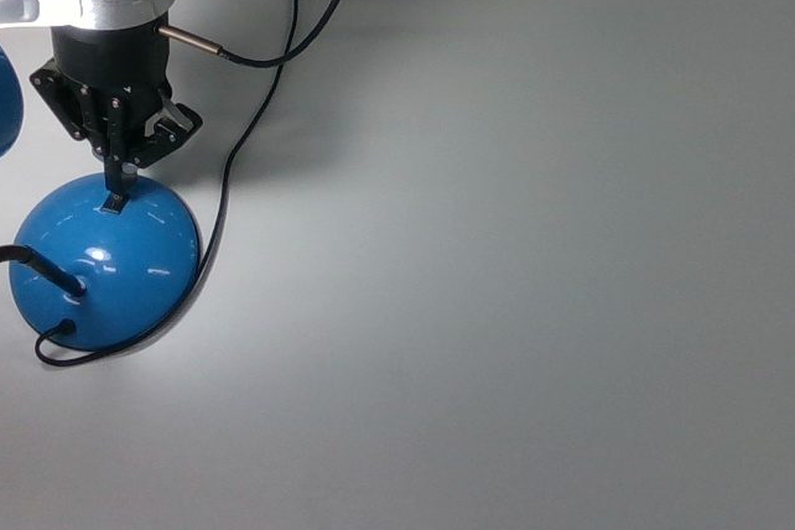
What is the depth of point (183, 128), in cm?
76.0
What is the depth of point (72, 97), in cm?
79.2
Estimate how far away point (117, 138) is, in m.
0.77
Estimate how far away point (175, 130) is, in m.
0.76
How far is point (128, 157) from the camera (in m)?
0.80
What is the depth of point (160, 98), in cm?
75.5
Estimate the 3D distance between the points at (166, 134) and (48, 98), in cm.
9.6
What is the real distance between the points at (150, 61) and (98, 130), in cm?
8.8
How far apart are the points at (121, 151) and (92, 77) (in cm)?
9.2
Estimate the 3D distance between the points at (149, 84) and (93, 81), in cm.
3.7
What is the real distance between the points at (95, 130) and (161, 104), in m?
0.06
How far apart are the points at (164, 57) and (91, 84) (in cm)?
5.1
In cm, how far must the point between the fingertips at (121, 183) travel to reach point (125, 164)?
3.6
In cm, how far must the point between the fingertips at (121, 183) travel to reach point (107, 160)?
3.6
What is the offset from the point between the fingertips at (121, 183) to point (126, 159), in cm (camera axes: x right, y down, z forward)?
1.5, -2.0, -3.9
